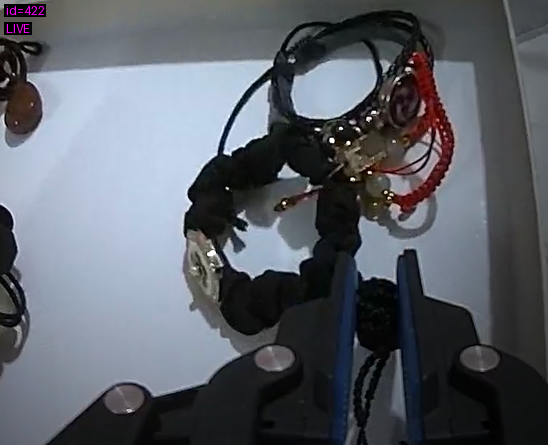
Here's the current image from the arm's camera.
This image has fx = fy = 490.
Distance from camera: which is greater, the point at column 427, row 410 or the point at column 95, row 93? point at column 95, row 93
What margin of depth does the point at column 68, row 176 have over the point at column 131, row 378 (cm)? 4.7
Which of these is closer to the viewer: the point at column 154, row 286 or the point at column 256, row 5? point at column 154, row 286
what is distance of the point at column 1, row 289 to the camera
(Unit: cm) 17.2
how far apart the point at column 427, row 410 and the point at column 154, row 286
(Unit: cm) 12.0
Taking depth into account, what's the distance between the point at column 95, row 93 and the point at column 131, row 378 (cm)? 13.8
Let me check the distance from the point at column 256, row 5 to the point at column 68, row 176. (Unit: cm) 11.2
